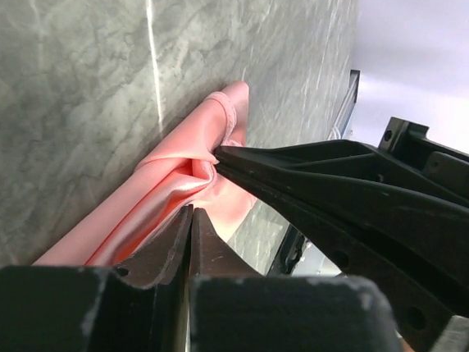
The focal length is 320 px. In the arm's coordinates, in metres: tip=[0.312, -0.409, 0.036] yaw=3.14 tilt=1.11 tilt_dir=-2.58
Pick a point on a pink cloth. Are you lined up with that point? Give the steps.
Pink cloth: at (176, 176)
Spot straight below the gripper: (192, 213)
Gap right in the image ~ -0.005 m
Gap up in the image ~ 0.019 m
Image right, in the arm's axes = (cos(yaw), sin(yaw)) = (cos(3.14), sin(3.14)) = (-1.000, 0.002)
Image up, in the arm's axes = (-sin(yaw), cos(yaw)) = (-0.002, -1.000)
Move = gap right * image right + gap up * image up = -0.005 * (-1.000, 0.002) + 0.019 * (-0.002, -1.000) = (0.005, -0.019) m
New position = tip + move = (0.312, -0.409) + (0.005, -0.019) = (0.317, -0.428) m
Length of the move = sqrt(0.005**2 + (-0.019)**2) = 0.01965 m
Lined up (within 0.02 m)? 0.01965 < 0.02, so yes
